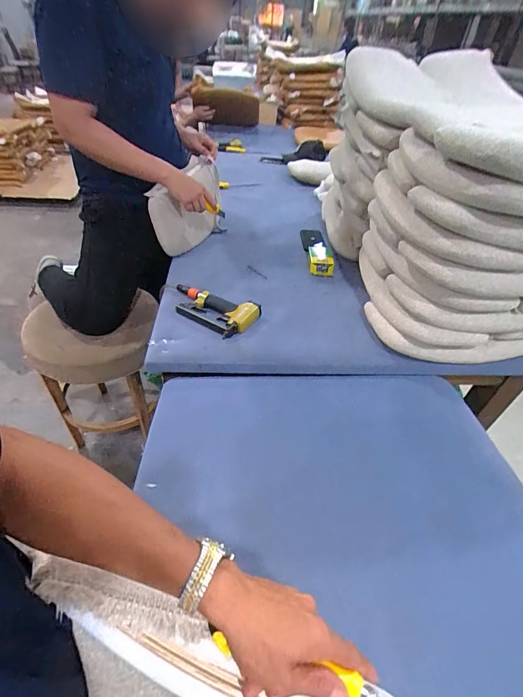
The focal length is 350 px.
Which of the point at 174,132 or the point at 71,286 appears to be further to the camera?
the point at 71,286

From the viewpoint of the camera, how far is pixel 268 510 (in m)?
0.653

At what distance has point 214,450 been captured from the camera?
0.756 metres

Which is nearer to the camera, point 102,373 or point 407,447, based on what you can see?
point 407,447

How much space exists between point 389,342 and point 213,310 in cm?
46.8

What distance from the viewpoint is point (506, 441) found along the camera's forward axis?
1.642m

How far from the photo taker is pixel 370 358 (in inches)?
35.44

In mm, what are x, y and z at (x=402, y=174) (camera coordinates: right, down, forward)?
(317, -392, 796)

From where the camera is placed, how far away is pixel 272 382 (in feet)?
2.856

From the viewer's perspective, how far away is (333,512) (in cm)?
65.4

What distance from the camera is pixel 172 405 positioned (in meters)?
0.808

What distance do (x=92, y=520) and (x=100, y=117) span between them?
121.1 centimetres

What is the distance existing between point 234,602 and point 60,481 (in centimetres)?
17.4

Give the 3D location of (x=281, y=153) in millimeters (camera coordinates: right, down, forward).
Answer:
(126, -1213, 2192)

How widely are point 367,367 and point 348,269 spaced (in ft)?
1.319

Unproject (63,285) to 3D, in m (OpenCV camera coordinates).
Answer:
(-0.832, -0.263, 1.483)

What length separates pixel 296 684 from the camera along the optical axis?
276mm

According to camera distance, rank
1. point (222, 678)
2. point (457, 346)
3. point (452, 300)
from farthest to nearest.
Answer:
point (457, 346), point (452, 300), point (222, 678)

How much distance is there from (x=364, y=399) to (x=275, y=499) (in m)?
0.313

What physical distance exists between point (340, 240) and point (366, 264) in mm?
256

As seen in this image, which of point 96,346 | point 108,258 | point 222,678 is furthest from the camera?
point 108,258

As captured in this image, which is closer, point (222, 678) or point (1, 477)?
point (1, 477)

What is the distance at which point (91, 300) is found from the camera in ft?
4.960
